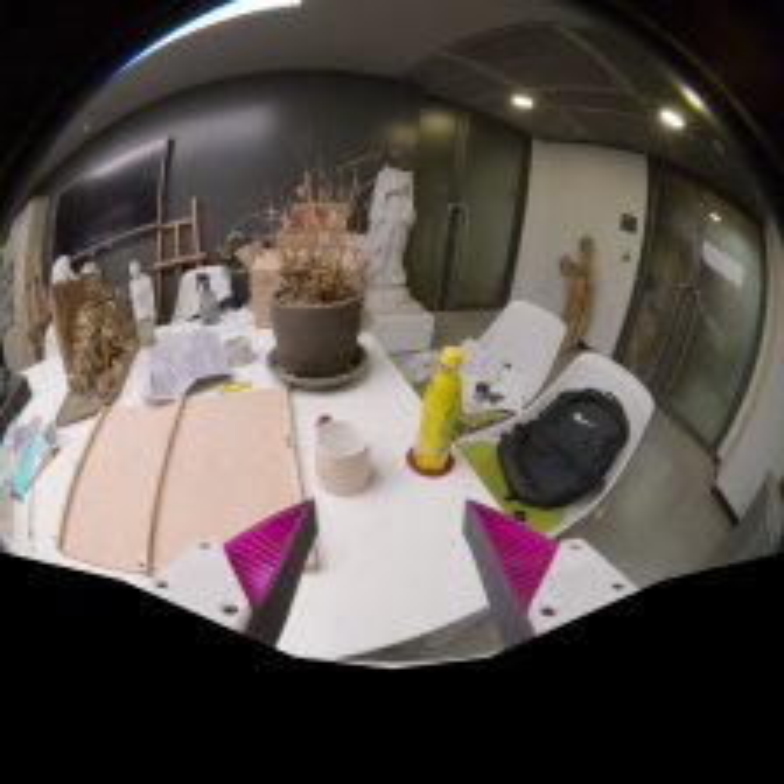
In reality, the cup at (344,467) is 8 cm wide.
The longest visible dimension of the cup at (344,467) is 12 cm.
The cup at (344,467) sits 45 cm from the camera.
